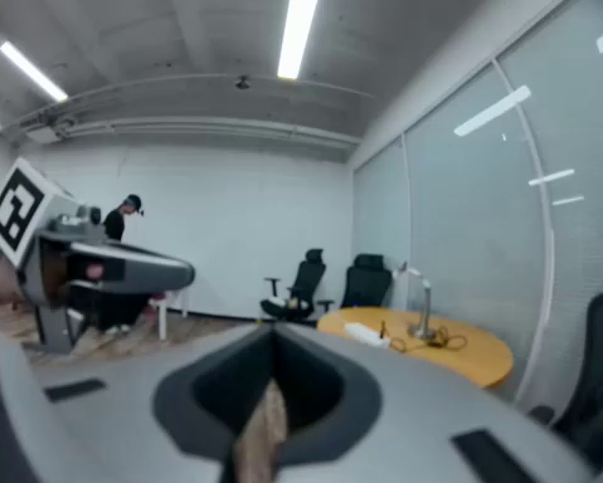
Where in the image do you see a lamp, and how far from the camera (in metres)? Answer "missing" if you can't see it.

(x=426, y=311), 0.9 m

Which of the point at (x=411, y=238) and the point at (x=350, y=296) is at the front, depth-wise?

point at (x=411, y=238)

